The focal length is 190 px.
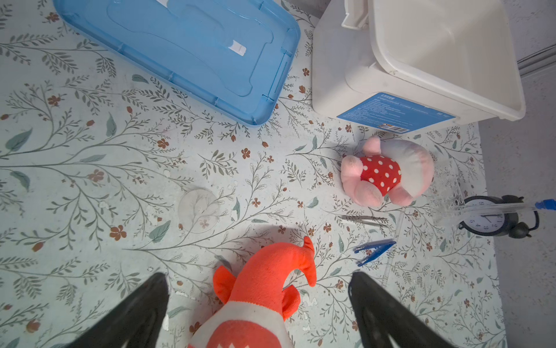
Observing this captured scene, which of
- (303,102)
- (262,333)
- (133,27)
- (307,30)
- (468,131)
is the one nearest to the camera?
(262,333)

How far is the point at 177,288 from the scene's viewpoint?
10.65 inches

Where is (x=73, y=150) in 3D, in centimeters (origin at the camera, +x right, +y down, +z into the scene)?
(-24.6, -2.7, 25.6)

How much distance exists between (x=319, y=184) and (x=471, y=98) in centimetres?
23.8

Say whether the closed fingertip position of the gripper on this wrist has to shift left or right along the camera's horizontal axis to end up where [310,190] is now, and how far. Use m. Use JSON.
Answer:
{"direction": "right", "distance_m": 0.092}

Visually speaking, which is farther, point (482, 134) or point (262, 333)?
point (482, 134)

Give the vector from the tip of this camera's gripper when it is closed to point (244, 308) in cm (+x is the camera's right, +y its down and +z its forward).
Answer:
(-1.9, 9.9, 13.5)

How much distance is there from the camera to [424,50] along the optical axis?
17.78 inches

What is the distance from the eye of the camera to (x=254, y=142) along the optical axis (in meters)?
0.342

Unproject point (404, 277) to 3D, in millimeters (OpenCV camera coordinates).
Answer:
(300, 205, 407)

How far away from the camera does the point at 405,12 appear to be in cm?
38.4

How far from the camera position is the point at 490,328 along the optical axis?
47.1cm

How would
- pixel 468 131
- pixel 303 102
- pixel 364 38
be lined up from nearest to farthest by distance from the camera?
1. pixel 364 38
2. pixel 303 102
3. pixel 468 131

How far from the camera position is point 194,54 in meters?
0.325

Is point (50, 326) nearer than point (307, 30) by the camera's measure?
Yes

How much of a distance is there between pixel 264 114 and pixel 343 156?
183 millimetres

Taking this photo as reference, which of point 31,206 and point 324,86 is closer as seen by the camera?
point 31,206

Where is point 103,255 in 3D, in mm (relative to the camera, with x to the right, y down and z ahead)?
(-202, 99, 250)

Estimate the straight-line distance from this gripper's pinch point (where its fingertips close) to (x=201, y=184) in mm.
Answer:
230

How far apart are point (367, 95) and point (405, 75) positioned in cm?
7.4

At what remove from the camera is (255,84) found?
1.158ft

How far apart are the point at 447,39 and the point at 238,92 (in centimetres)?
46.5

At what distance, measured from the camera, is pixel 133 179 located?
0.898ft

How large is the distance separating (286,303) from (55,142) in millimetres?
362

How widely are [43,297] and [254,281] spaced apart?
0.806ft

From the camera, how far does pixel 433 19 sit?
1.293 feet

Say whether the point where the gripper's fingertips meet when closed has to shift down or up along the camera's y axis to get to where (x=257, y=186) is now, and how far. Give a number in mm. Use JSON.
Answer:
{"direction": "up", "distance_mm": 29}
